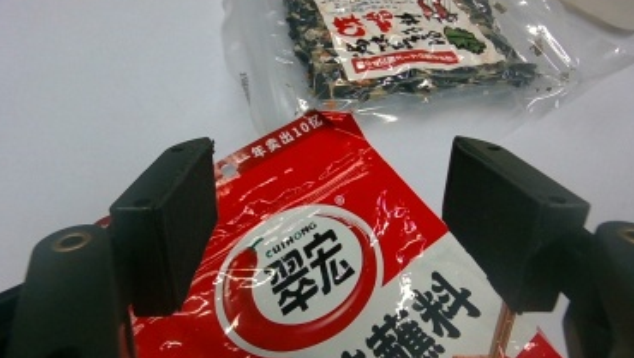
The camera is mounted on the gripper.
<question>Depth check: is point (144, 226) in front of the red sauce pouch @ (331, 281) from the camera's point of view?</question>
<answer>Yep</answer>
<question>What depth does the camera see point (280, 148) at? (in meters) Digits only.</question>
<answer>0.207</answer>
<question>Which one is less deep in the scene, point (117, 221) or point (161, 0)?</question>
<answer>point (117, 221)</answer>
<question>Say which is nearer to the lens: point (465, 69) or point (167, 256).</question>
<answer>point (167, 256)</answer>
<question>How far is point (161, 0) from the red sauce pouch @ (331, 281)? (in meters) Digits only.</question>
<answer>0.267</answer>
<question>How far is point (167, 256) located from point (144, 226)? (in meters) Digits only.</question>
<answer>0.008</answer>
<question>Camera distance of point (593, 47)? (in meters) Digits only.</question>
<answer>0.320</answer>
